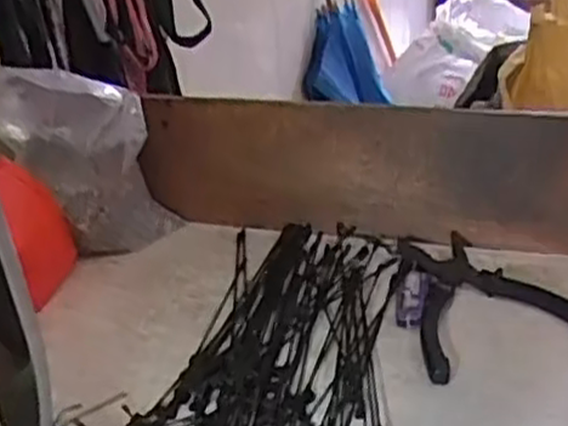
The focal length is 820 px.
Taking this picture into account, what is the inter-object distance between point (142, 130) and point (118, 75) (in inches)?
11.76

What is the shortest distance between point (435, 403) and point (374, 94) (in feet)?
5.96

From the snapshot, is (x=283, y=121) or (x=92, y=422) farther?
(x=283, y=121)

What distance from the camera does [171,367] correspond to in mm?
539

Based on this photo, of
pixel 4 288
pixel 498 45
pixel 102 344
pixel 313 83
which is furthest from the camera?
pixel 498 45

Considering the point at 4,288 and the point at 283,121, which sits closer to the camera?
the point at 4,288

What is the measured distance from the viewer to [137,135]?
64.2 centimetres

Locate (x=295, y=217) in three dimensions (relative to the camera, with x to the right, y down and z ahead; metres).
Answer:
(0.011, 0.004, 0.708)

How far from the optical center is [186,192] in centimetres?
71.7

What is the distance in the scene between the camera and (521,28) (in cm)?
262.7

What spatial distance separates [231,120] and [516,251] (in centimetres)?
25.3

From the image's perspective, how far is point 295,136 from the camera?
66.5 cm

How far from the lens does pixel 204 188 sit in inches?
28.02

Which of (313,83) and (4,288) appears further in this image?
(313,83)

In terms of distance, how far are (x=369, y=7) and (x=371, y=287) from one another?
1842 mm

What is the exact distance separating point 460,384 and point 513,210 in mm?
193

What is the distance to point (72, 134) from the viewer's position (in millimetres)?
653

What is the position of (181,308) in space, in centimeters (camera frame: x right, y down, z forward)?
(-7.5, 7.1, 61.0)

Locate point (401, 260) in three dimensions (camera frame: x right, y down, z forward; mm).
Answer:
(91, 37, 629)

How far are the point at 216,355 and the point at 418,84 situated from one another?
2.19 metres

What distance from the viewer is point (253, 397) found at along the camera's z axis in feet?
1.60

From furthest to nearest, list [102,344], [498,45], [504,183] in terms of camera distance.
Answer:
[498,45]
[504,183]
[102,344]

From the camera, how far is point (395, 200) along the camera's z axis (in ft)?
2.19
